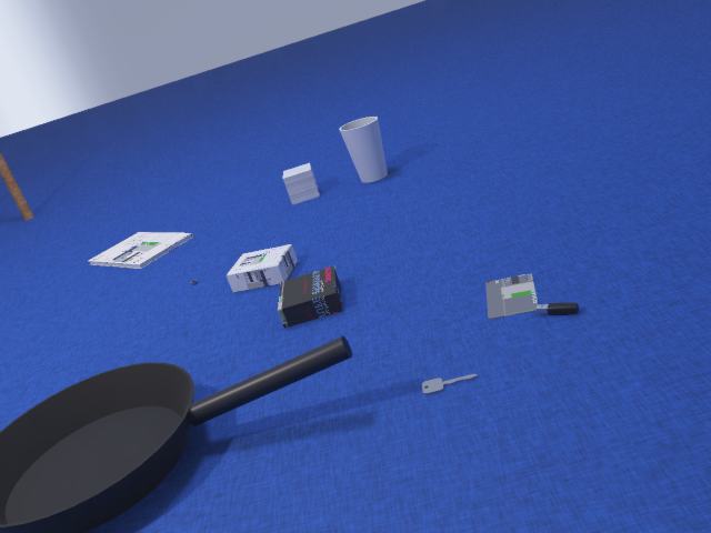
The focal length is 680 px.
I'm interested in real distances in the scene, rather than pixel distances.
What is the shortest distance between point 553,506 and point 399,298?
1.279 feet

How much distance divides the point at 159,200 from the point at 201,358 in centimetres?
94.8

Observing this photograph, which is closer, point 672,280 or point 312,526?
point 312,526

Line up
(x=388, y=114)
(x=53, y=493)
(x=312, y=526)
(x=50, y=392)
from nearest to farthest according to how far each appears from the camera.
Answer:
(x=312, y=526), (x=53, y=493), (x=50, y=392), (x=388, y=114)

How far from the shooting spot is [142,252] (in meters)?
1.30

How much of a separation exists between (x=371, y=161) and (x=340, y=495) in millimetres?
830

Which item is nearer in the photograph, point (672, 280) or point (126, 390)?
point (672, 280)

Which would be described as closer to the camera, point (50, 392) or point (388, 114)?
point (50, 392)

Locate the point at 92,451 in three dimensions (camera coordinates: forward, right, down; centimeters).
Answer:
(71.6, -27.8, 19.6)

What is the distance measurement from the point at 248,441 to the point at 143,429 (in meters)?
0.14

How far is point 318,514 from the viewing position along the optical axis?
539 millimetres

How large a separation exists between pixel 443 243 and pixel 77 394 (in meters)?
0.51

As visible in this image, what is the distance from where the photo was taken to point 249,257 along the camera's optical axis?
3.402 feet

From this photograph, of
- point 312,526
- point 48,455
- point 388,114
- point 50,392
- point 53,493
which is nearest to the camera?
point 312,526

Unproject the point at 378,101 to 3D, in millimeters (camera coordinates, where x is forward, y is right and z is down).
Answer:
(2022, 68, -492)

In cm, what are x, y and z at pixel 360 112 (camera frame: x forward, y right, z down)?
(195.0, 1.4, -44.3)

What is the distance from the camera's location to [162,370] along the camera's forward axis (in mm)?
759

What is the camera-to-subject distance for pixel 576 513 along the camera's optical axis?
1.529ft

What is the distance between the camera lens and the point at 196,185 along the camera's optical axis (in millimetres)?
1725

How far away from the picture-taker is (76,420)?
0.77 meters

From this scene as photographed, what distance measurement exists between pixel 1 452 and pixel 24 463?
0.03 m

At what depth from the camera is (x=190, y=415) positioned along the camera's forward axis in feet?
2.15

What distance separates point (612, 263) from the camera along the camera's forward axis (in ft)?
2.48
